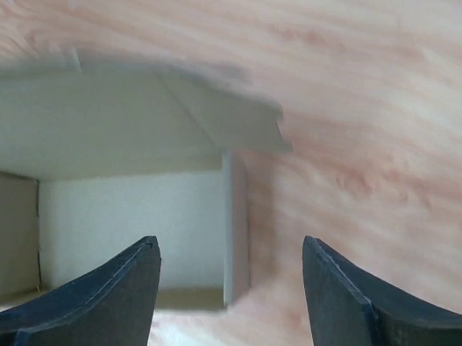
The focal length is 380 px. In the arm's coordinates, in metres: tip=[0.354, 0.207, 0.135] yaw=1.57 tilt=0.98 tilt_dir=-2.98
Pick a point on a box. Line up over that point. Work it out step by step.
Box: at (101, 136)
Where the gripper would land: (263, 241)
Error right in the image ≈ -0.075 m
Error up in the image ≈ 0.059 m
Image right, in the arm's axes = (cos(yaw), sin(yaw)) = (cos(1.57), sin(1.57)) = (0.001, 1.000)
Image up, in the arm's axes = (-sin(yaw), cos(yaw)) = (-1.000, 0.001)
Move = error right * image right + error up * image up = -0.075 * (0.001, 1.000) + 0.059 * (-1.000, 0.001) = (-0.059, -0.075) m
Goal = tip + move = (0.354, 0.207) + (-0.059, -0.075) = (0.295, 0.132) m
Distance to move = sqrt((-0.059)^2 + (-0.075)^2) = 0.095 m
Lined up to begin with (within 0.02 m)? 0.095 >= 0.02, so no
